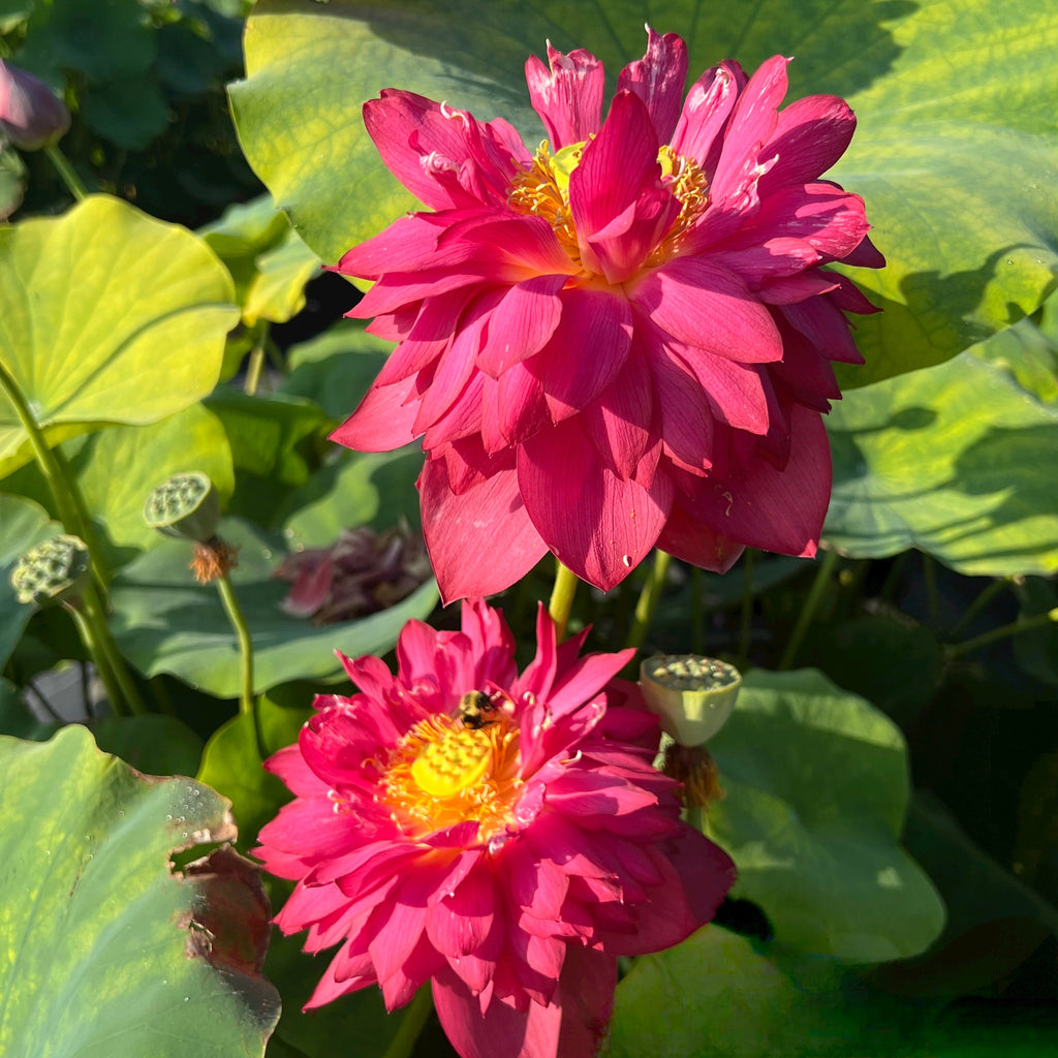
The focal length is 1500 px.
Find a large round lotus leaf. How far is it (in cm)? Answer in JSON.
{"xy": [206, 627], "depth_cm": 80.6}
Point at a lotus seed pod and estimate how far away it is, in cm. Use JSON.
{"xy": [689, 694], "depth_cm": 55.5}
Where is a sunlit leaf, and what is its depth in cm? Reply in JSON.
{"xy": [820, 820], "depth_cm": 75.1}
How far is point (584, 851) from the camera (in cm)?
53.6
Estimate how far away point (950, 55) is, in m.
0.714
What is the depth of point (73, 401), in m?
0.838
